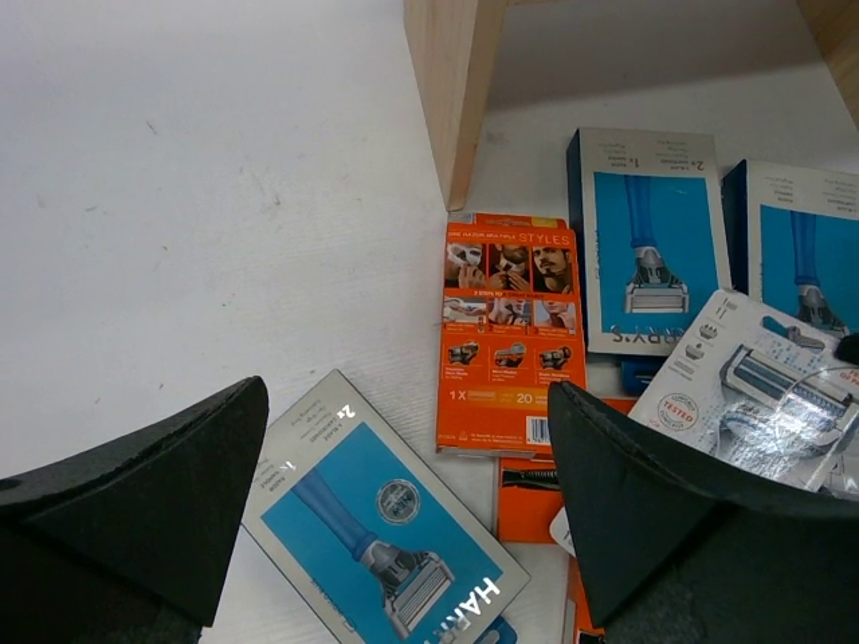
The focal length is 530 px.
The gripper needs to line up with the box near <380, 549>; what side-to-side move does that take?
1.0 inches to the left.
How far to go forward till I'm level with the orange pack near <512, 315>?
6.4 inches.
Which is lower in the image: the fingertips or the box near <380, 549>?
The box near <380, 549>.
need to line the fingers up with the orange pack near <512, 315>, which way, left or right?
Right.
